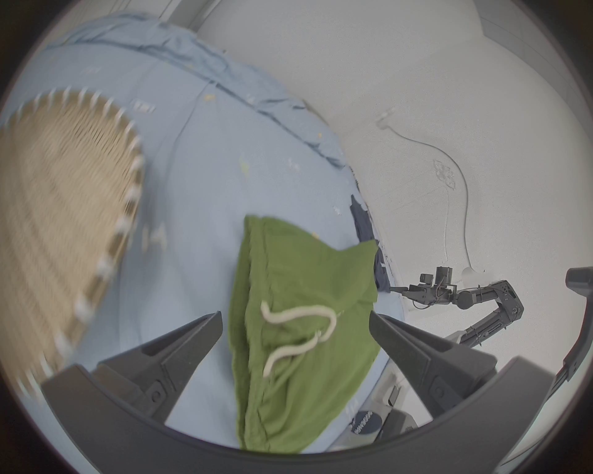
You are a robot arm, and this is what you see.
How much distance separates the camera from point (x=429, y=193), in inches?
about 30.2 inches
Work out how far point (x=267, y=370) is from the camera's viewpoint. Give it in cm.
about 12.9 centimeters
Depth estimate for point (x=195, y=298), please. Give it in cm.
about 15.2 centimeters
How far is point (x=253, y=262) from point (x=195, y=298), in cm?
about 7.9 centimeters
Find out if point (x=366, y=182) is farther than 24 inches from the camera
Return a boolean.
true
